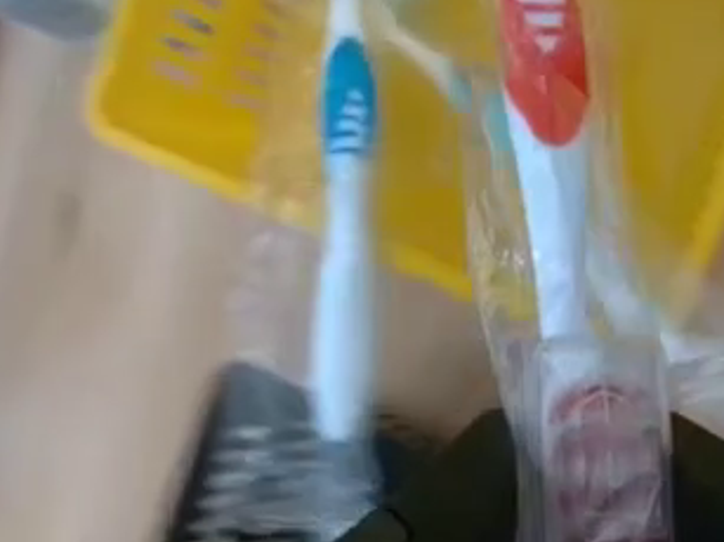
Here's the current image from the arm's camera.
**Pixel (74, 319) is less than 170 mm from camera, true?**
no

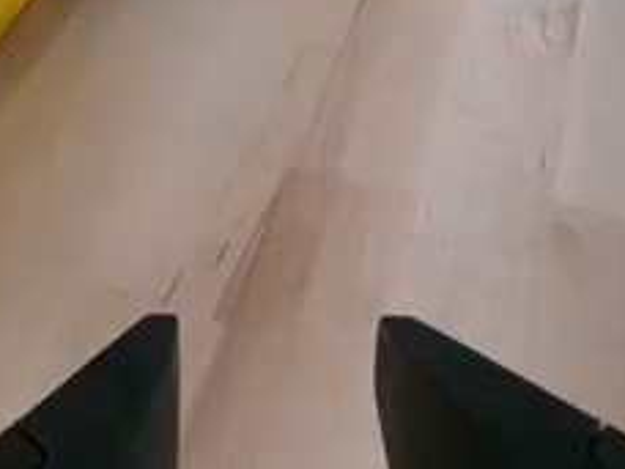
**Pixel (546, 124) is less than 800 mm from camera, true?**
yes

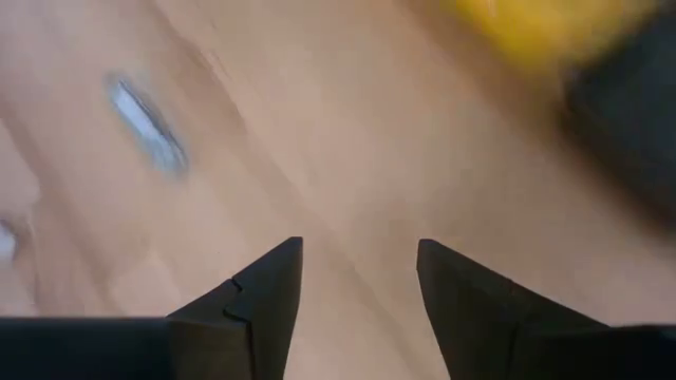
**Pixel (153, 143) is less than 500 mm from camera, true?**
yes

